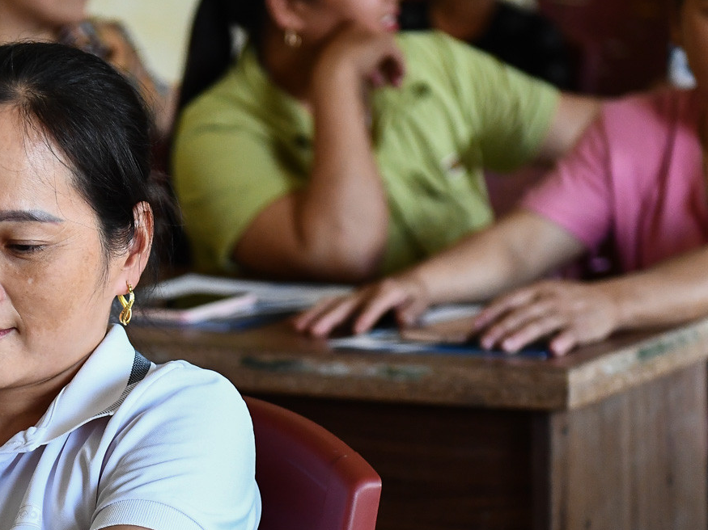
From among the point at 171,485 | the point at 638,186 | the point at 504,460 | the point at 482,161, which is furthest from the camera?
the point at 482,161

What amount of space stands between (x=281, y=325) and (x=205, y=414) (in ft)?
2.53

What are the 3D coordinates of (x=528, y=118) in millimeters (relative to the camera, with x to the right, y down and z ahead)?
(276, -232, 2668)

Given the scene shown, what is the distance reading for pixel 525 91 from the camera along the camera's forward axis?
2.68m

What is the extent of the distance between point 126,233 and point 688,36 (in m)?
1.15

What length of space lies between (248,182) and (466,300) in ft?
1.42

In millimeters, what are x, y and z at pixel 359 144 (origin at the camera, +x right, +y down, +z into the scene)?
(7, -171, 2357)

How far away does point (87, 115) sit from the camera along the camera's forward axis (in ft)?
4.12

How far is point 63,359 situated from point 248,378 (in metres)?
0.58

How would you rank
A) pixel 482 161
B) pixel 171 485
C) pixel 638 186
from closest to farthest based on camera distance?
pixel 171 485 → pixel 638 186 → pixel 482 161

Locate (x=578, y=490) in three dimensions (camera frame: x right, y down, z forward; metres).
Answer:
(0.24, 0.24, 1.78)

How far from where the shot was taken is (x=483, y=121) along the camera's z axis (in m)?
2.66

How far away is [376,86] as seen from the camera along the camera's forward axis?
8.08ft

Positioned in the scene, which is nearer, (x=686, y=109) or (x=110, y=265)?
(x=110, y=265)

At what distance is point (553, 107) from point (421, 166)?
28 centimetres

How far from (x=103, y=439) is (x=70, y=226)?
0.53 ft

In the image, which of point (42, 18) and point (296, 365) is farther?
point (42, 18)

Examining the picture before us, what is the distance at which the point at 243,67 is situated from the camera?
255cm

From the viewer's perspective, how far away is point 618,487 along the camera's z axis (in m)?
1.86

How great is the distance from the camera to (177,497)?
3.76 feet

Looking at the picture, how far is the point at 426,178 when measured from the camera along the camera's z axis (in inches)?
101

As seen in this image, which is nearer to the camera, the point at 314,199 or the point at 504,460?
the point at 504,460

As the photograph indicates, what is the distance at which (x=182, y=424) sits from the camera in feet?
3.95
